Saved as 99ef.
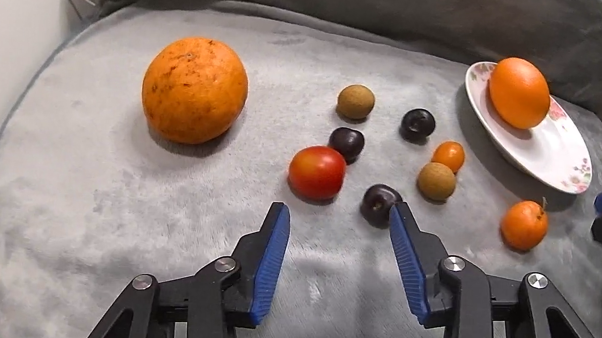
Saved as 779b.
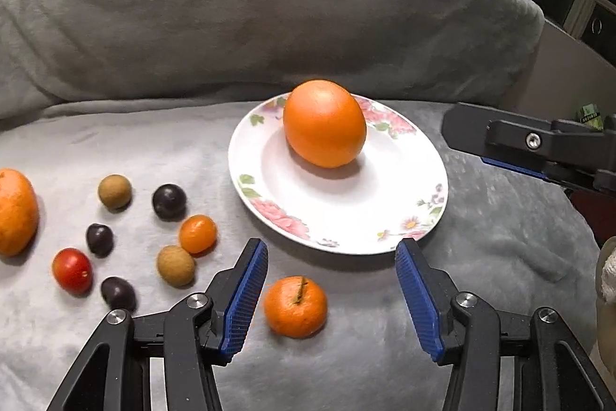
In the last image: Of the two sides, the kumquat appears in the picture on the left.
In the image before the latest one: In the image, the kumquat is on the right.
